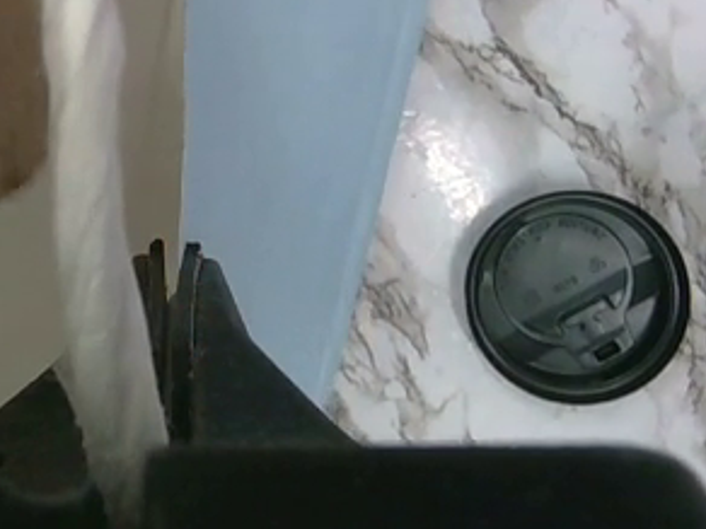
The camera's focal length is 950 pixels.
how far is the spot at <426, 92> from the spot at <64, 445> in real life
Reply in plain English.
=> Close to 374 millimeters.
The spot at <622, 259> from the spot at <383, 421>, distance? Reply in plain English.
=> Estimated: 130 millimeters.
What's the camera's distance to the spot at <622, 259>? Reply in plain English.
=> Its depth is about 438 millimeters.
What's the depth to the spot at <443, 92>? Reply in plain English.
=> 437 millimeters.
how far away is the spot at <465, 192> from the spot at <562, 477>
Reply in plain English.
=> I'd say 413 millimeters.
